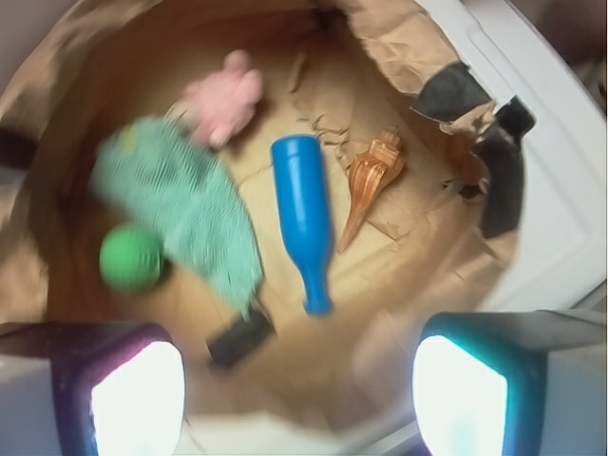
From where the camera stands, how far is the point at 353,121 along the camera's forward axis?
0.215 meters

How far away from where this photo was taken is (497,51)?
19.4 centimetres

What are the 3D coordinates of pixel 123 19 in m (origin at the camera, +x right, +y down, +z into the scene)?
(-0.090, -0.116, 0.160)

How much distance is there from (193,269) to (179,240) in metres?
0.021

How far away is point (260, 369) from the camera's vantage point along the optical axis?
0.664 ft

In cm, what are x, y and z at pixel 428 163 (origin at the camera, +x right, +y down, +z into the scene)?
(9.0, -4.4, 19.9)

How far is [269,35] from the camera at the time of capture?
0.702 feet

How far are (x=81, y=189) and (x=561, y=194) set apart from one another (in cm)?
32.6

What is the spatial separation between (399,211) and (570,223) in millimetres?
104

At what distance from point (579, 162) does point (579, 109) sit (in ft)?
0.123

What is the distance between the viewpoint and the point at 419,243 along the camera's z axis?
7.64 inches

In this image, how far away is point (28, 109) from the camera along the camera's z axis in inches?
6.06

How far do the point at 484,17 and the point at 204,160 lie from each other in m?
0.217

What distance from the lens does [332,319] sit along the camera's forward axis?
20.0cm

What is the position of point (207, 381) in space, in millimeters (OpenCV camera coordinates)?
(-54, 99, 205)

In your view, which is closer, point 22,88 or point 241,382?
point 22,88

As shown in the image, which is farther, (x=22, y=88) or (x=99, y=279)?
(x=99, y=279)

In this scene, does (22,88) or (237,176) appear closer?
(22,88)

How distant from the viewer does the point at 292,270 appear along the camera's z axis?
0.209m

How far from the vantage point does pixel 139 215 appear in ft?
0.721

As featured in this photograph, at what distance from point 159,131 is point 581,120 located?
0.917 feet
